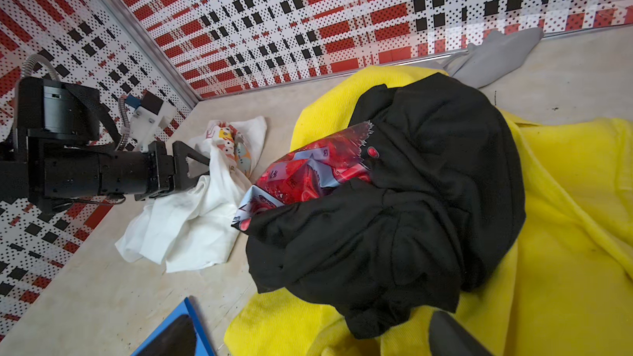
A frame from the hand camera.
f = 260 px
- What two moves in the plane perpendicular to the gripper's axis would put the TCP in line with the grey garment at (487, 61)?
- Move 0.251 meters right and 0.063 meters up.
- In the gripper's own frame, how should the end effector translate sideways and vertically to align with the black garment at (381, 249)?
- You'd move 0.050 meters right and 0.038 meters down.
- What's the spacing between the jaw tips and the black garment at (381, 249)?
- I estimate 0.106 meters.
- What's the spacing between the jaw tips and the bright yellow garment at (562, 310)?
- I estimate 0.165 meters.
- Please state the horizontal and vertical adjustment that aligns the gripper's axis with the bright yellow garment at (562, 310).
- Shift 0.151 meters right and 0.048 meters down.
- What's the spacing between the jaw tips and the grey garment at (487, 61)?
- I estimate 0.426 meters.
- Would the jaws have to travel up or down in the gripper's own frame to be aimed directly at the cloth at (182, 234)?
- The gripper should go down.
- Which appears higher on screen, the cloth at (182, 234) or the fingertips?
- In the frame, the cloth at (182, 234) appears higher than the fingertips.
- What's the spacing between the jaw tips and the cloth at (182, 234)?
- I estimate 0.342 meters.
